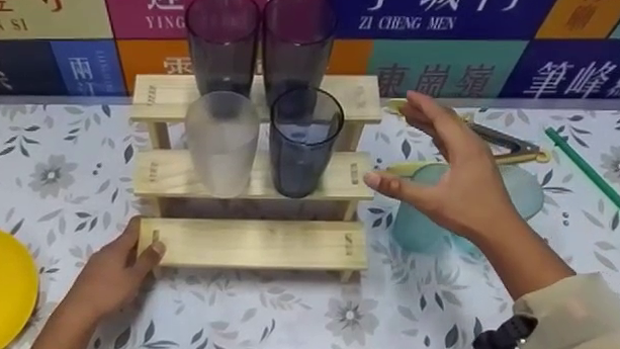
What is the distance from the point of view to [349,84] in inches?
27.07

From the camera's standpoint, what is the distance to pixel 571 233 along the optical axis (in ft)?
2.706

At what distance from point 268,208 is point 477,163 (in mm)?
324

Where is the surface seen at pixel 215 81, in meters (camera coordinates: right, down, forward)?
(-0.106, -0.103, 0.602)

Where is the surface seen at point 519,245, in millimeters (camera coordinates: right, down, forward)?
(186, 66, 516)

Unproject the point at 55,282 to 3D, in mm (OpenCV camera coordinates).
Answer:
(-347, 144, 677)

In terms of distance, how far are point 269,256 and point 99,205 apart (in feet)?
0.902

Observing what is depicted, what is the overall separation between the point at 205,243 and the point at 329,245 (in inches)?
6.34

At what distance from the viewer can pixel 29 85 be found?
87.3 centimetres

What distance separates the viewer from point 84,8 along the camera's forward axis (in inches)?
30.11

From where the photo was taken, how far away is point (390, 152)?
86.6 centimetres

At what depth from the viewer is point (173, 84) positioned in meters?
0.661

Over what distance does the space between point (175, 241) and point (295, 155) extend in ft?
0.625

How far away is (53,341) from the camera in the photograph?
1.640 feet

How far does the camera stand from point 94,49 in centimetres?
83.2

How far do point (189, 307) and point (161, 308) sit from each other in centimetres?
3.8

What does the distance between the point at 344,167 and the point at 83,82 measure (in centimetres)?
48.2

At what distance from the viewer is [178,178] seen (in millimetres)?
656
